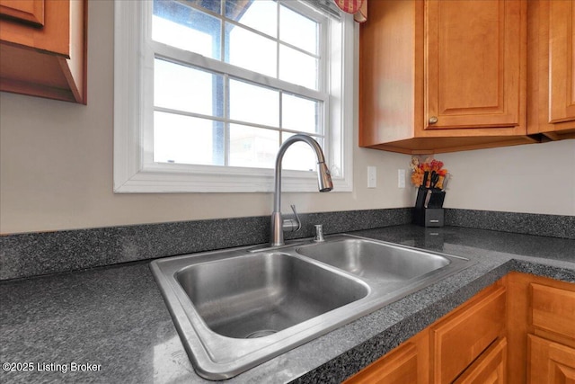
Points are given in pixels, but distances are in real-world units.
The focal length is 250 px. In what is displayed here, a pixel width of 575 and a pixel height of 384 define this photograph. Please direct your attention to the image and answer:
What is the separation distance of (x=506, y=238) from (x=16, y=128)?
1.85m

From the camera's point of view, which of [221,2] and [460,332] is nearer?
[460,332]

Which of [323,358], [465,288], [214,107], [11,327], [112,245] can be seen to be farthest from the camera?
[214,107]

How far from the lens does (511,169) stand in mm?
1383

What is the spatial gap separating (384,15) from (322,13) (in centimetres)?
32

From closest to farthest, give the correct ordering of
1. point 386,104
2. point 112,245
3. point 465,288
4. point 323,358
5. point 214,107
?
point 323,358, point 465,288, point 112,245, point 214,107, point 386,104

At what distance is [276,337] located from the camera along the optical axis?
14.9 inches

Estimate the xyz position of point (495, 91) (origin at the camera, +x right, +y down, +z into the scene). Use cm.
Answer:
(93, -45, 112)

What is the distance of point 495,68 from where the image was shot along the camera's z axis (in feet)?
3.67

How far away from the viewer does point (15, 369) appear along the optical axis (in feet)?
1.02

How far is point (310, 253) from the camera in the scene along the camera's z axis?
1002 millimetres

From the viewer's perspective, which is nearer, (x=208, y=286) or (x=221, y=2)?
(x=208, y=286)

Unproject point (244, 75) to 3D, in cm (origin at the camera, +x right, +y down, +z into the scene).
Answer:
(-19, -52, 112)

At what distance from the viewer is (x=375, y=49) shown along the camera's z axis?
4.42 ft

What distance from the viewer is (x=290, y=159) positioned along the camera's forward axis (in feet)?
4.23

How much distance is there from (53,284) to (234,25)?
3.81ft

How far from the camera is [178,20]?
1.02 m

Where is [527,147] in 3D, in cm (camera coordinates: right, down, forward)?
(127, -23, 133)

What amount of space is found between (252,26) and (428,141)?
1055 millimetres

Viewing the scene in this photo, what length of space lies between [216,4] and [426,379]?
148cm

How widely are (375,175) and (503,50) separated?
0.77 m

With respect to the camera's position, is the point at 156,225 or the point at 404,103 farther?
the point at 404,103

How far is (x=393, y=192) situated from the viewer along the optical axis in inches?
61.2
